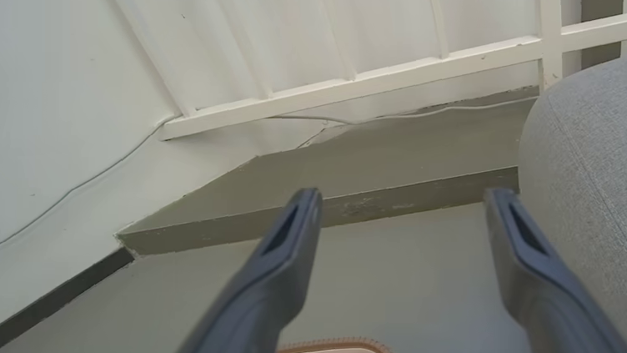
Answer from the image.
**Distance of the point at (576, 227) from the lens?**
0.291 meters

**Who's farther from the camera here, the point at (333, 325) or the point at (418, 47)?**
the point at (418, 47)

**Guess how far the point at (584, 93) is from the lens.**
0.371 meters

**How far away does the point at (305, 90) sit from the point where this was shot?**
0.884 meters

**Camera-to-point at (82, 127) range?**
0.930 meters

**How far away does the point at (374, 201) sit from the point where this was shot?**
0.824 meters

